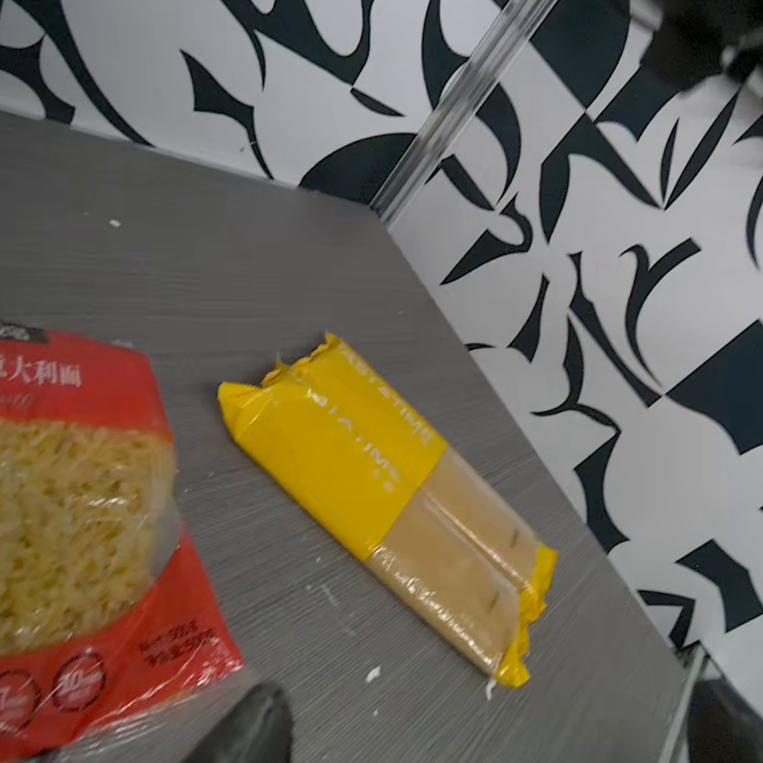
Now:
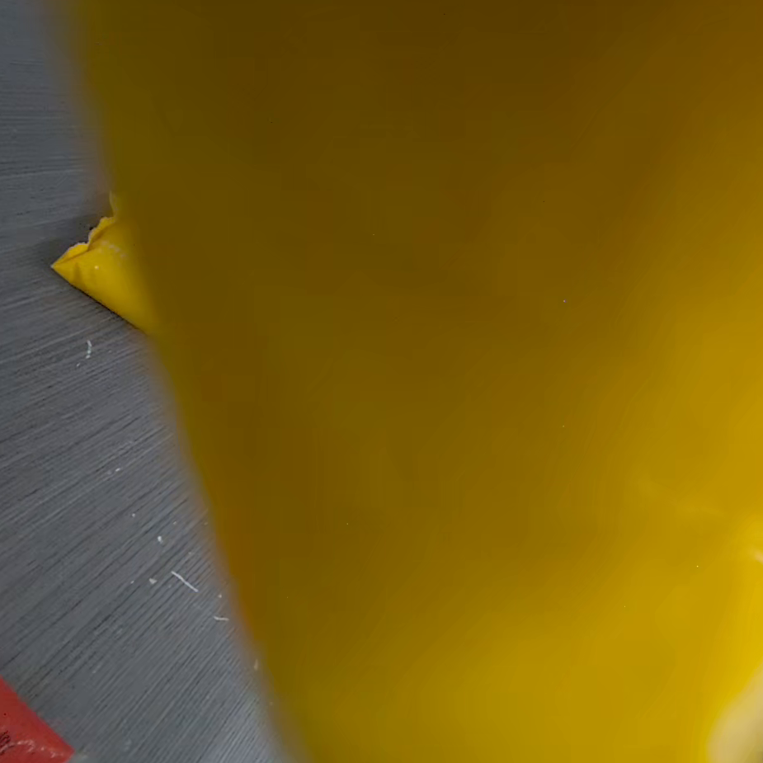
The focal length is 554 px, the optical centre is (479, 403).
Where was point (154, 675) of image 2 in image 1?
[298, 653]
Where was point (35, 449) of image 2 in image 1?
[253, 480]
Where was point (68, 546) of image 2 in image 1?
[261, 546]
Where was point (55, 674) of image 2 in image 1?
[239, 625]
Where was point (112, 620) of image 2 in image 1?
[278, 604]
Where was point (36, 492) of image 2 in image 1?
[249, 507]
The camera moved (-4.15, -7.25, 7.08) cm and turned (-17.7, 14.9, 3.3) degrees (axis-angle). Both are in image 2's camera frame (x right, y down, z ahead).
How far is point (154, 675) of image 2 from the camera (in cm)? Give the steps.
Match in image 1: (298, 653)
Lens distortion: small, but non-square pixels can throw off triangulation
Depth by eye ~ 26.3 cm
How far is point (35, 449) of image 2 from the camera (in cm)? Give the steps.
Match in image 1: (253, 480)
Lens distortion: small
Corrected for the turn = (253, 480) rotated by (17.7, -14.9, -3.3) degrees = (60, 325)
Parallax in y = 325 - 449 = -124 px
Pixels from centre = 325 - 403 = -78 px
Depth = (focal length * move down - pixels from centre * move ahead) / parallax = (554 * (-7.25) - (-78) * 7.08) / (-124) = (-4016.5 - (-552.24)) / (-124) = -3464.26 / (-124) = 27.9 cm
